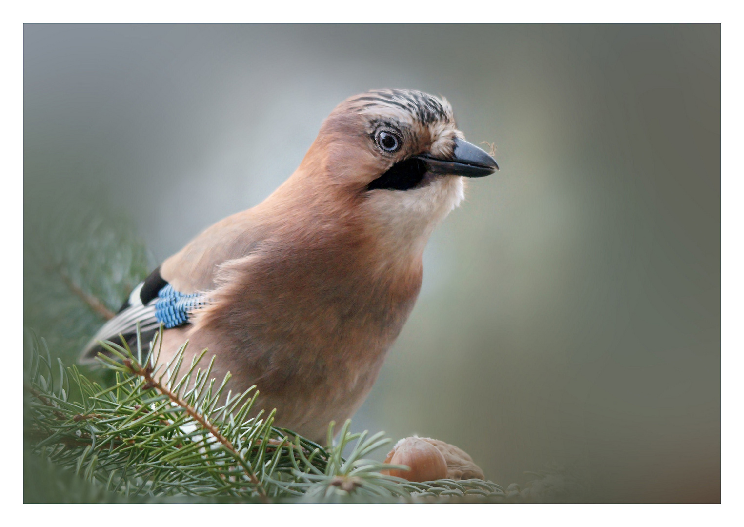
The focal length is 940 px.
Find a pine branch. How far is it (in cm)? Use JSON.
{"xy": [204, 439], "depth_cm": 27.7}
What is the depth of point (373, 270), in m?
0.344
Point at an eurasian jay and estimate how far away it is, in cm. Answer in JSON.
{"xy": [314, 262], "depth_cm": 34.1}
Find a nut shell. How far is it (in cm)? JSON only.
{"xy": [457, 460], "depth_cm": 35.2}
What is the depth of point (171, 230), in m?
0.380
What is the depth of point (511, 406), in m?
0.382
